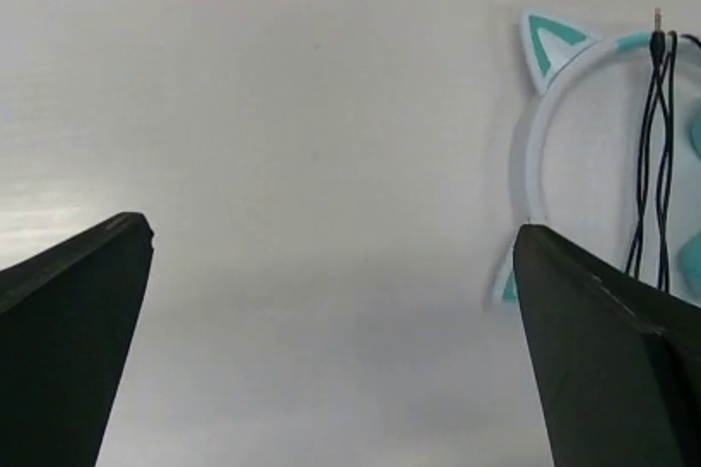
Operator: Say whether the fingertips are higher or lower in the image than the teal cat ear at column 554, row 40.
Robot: Lower.
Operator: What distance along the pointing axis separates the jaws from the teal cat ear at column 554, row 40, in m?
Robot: 0.215 meters.
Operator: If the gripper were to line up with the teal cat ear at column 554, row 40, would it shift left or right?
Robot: Right.
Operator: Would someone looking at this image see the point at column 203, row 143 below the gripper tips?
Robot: No.
